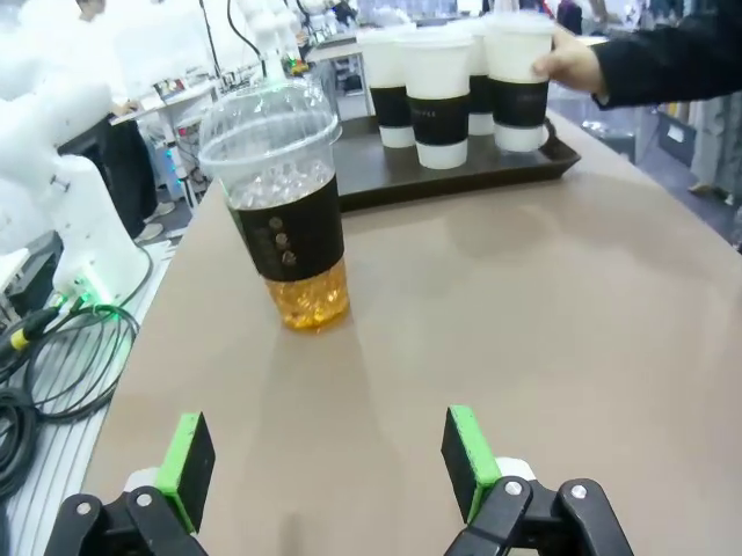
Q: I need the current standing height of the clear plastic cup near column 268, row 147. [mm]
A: 174 mm.
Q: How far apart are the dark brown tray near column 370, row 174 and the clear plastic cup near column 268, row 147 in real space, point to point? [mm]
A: 309 mm.
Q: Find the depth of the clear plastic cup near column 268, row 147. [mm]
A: 228 mm.
